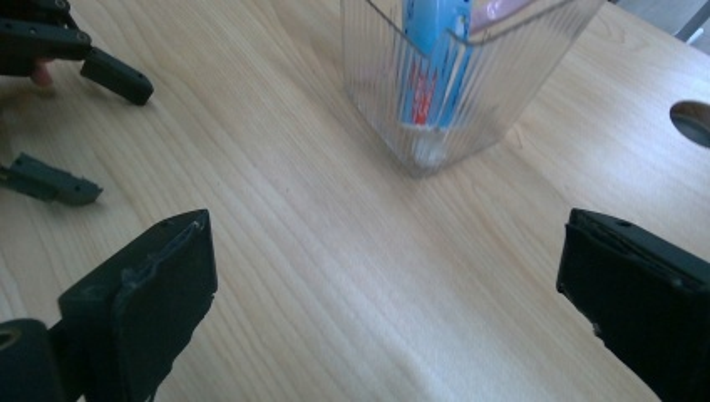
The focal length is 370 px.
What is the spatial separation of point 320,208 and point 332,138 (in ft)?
0.181

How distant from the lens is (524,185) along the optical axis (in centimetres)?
23.9

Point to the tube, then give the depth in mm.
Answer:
[427,57], 176 mm

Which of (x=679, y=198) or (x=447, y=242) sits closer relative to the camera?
(x=447, y=242)

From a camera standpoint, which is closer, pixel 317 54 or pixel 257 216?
pixel 257 216

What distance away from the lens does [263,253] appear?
0.681 ft

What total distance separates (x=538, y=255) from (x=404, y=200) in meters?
0.085

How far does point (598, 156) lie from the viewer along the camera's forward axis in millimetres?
253

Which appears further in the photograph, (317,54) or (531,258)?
(317,54)

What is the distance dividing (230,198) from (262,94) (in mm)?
89

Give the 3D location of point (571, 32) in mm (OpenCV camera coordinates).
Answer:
(115, -89, 191)

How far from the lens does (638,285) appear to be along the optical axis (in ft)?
0.227

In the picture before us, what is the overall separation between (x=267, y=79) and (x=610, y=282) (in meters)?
0.258

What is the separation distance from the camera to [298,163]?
239mm

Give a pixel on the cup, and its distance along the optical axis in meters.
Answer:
(469,92), 0.181 meters

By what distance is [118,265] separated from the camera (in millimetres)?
63

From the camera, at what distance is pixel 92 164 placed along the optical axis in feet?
0.763

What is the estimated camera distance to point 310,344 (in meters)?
0.184

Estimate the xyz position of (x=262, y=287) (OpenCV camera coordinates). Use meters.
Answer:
(-0.050, 0.047, 0.198)
